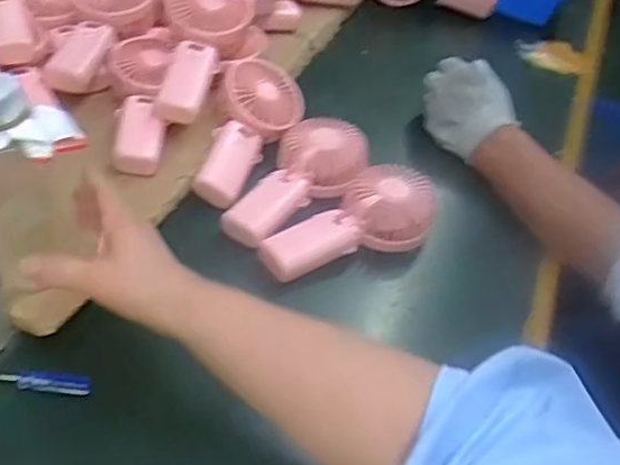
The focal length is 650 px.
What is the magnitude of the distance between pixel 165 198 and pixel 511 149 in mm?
358

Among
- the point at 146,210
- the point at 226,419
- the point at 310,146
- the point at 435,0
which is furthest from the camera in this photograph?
the point at 435,0

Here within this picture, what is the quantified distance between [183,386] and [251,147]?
0.254 metres

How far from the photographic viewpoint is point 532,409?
0.337 metres

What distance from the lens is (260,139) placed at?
66.9cm

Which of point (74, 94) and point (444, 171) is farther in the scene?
point (444, 171)

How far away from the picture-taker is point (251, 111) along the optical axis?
66.5cm

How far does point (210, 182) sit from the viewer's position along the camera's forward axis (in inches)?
24.33

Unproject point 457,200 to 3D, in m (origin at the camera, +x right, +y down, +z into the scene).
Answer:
(0.162, -0.034, 0.752)

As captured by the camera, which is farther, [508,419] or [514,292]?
[514,292]

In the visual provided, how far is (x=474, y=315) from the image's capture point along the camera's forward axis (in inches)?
29.45

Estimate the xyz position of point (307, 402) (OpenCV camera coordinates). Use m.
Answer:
(-0.002, 0.103, 0.386)

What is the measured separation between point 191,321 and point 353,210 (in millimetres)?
259

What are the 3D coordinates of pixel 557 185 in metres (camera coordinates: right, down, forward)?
(0.237, -0.043, 0.665)

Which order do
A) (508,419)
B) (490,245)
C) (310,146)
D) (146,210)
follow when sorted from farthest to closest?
1. (490,245)
2. (310,146)
3. (146,210)
4. (508,419)

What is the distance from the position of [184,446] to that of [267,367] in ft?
0.631

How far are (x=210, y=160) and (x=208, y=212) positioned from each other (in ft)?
0.181

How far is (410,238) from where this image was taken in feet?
2.040

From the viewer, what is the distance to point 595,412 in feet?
1.214

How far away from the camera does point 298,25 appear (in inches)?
33.25

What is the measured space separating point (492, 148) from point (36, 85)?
474 millimetres

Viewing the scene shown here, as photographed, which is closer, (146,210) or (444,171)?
(146,210)

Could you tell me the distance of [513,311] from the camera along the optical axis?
2.326 feet
